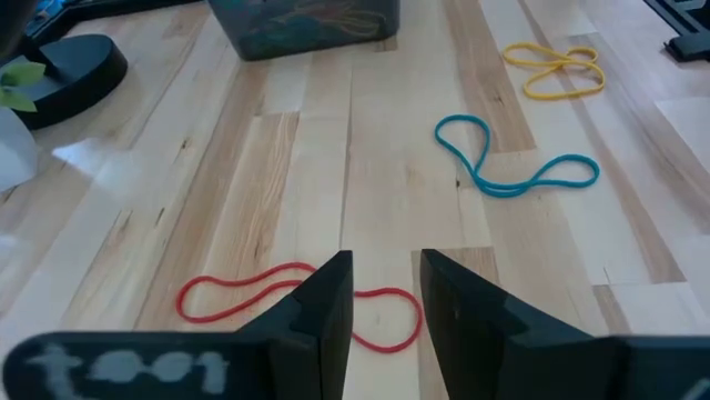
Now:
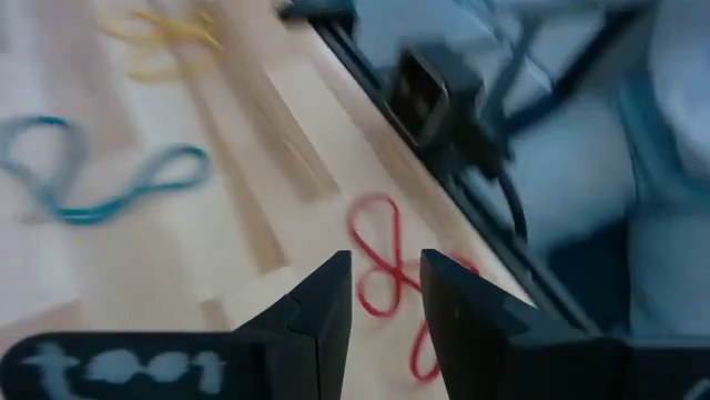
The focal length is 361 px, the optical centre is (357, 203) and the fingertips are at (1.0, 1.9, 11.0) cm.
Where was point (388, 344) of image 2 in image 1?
out of view
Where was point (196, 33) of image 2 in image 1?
[584, 65]
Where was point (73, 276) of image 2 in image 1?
[489, 233]
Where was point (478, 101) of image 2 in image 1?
out of view
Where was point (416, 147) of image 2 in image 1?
out of view
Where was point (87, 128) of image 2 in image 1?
[494, 127]
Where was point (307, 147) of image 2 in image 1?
[704, 178]
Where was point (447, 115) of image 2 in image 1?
out of view
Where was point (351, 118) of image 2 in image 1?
out of view
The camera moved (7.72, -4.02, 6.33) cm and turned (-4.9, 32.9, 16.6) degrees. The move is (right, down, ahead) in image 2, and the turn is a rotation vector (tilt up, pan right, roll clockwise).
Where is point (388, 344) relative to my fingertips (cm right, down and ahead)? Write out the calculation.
Same point in image 1: out of view, so can't triangulate
Depth ≈ 16.1 cm
Right of the camera = (x - centre x) * depth / focal length = (388 - 357) * 16.1 / 361 = 1.4 cm
Down from the camera = (y - centre y) * depth / focal length = (344 - 203) * 16.1 / 361 = 6.3 cm
Offset = (right, down, depth) - fingertips = (1.4, 6.3, 16.1) - (1.0, 1.9, 11.0) = (0.4, 4.4, 5.1) cm
Between the fingers? no
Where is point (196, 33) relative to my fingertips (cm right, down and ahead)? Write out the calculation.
Same point in image 1: (584, 65)
Lens distortion: small
With the camera's turn undone = (584, 65) rotated by (4.9, -32.9, -16.6) degrees = (312, 24)
Parallax in x = 312 - 196 = 116 px
Pixels from centre = 312 - 357 = -45 px
Depth = (focal length * move right - pixels from centre * move ahead) / parallax = (361 * 7.72 - (-45) * 6.33) / 116 = (2786.92 - (-284.85)) / 116 = 3071.77 / 116 = 26.5 cm
Right of the camera ≈ -12.0 cm
Down from the camera ≈ -12.7 cm
Offset = (right, down, depth) - fingertips = (-12.0, -12.7, 26.5) - (1.0, 1.9, 11.0) = (-13.0, -14.6, 15.5) cm
Between the fingers? no
